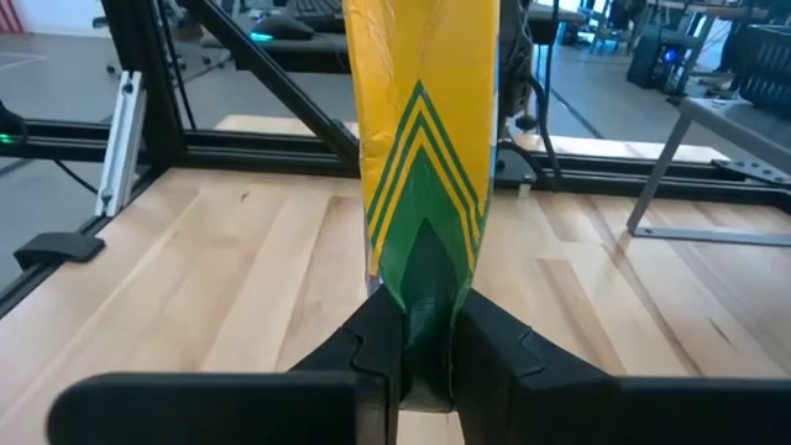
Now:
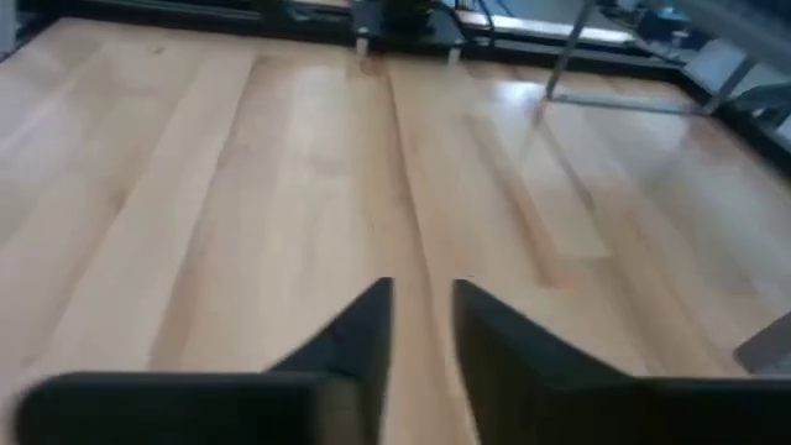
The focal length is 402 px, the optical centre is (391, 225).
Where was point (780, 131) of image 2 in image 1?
out of view
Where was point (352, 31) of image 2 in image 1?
hidden
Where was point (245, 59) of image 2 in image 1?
[321, 201]
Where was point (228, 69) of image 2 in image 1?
[305, 213]
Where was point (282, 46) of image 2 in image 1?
[355, 185]
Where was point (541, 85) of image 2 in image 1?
[622, 218]
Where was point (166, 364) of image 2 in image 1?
out of view
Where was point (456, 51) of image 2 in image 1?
[526, 186]
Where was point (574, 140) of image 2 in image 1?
[667, 286]
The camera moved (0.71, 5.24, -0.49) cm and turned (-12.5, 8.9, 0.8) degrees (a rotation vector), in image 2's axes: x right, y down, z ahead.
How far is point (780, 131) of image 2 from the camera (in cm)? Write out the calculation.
Same point in image 1: out of view, so can't triangulate
Depth ≈ 43.6 cm
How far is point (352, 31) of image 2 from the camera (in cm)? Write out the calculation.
Same point in image 1: hidden, so can't triangulate
Depth ≈ 44.5 cm
